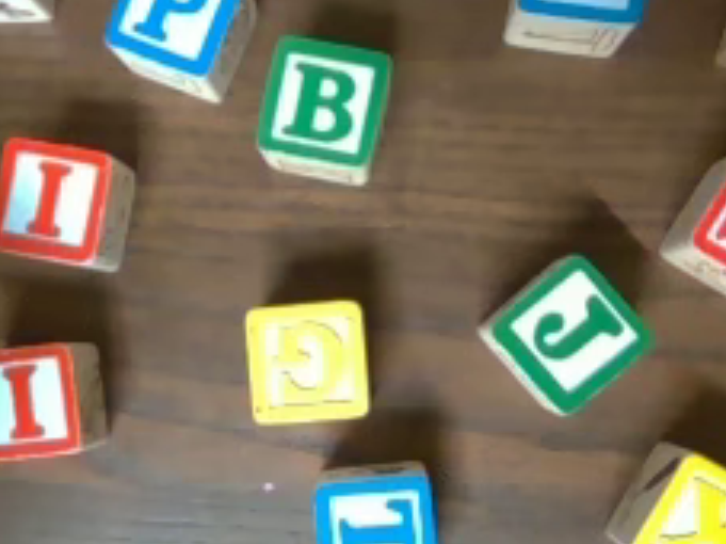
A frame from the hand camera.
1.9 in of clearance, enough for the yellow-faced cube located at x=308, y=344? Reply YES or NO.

YES

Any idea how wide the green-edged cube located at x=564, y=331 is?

Around 1.2 in

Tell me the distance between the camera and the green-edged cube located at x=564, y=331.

Around 10.2 in

